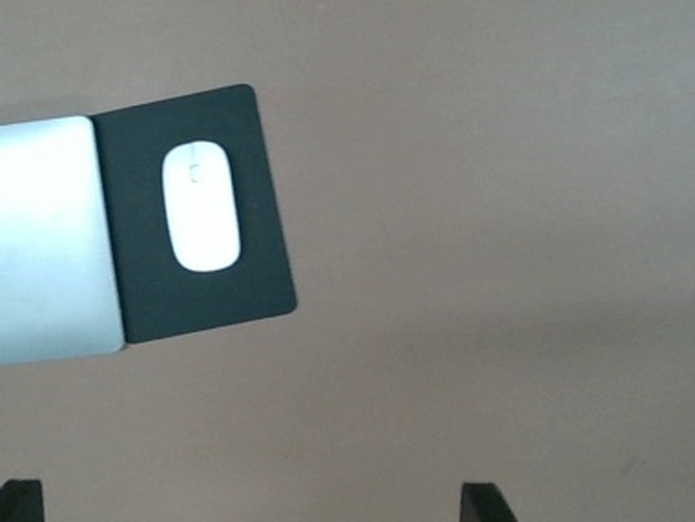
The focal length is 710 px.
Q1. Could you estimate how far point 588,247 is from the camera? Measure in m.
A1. approx. 0.654m

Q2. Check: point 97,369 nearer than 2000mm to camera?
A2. yes

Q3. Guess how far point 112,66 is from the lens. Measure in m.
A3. approx. 0.606m

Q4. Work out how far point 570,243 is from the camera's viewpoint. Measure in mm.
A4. approx. 653mm

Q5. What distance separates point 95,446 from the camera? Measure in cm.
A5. approx. 64.5cm

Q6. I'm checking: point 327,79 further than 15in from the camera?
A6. yes

